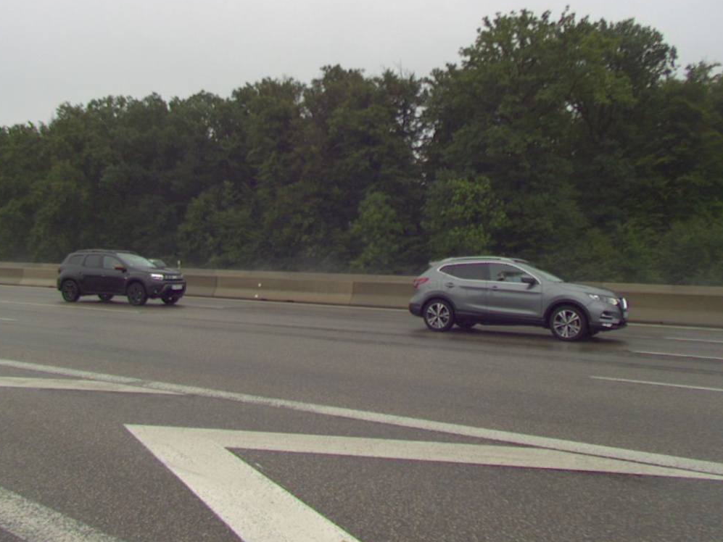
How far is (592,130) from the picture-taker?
81214 mm

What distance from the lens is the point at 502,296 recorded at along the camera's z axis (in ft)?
48.4

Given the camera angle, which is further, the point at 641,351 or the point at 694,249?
the point at 694,249

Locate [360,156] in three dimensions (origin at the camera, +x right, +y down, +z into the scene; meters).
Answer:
(-0.14, -10.96, 71.16)

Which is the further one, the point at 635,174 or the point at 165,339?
the point at 635,174

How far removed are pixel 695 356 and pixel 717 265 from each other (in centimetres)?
5635

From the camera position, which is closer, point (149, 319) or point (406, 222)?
point (149, 319)

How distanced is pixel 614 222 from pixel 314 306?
206ft

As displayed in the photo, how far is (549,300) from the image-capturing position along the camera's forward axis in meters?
14.4

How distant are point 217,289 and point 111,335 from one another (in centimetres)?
1443

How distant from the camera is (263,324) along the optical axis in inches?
646

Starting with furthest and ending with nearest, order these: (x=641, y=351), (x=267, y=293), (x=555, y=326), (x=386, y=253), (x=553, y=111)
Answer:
(x=386, y=253), (x=553, y=111), (x=267, y=293), (x=555, y=326), (x=641, y=351)

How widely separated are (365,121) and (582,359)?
62142mm

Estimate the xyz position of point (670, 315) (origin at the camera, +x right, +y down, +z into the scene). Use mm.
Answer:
(8078, 1109, 19859)

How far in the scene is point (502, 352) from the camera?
12.1m

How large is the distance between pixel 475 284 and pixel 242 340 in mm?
5111

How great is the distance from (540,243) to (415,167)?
16.1 metres

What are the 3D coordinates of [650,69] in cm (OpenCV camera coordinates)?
(3141, -2145, 8046)

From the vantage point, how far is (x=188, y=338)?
12.9 meters

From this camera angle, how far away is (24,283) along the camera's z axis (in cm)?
3293

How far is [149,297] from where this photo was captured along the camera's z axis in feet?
72.0

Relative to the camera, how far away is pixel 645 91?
7946cm

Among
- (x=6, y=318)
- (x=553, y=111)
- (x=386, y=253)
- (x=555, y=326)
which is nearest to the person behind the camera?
(x=555, y=326)
